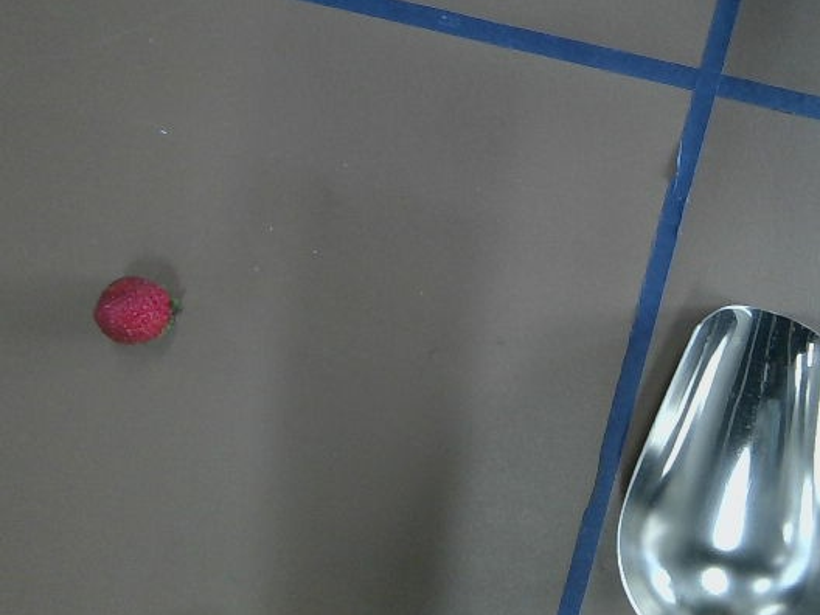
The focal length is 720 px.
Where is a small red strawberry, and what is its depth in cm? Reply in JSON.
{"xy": [135, 309], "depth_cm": 32.3}
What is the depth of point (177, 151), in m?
0.34
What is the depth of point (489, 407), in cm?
33.8
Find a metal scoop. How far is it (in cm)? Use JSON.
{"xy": [736, 513], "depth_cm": 31.3}
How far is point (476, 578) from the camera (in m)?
0.34
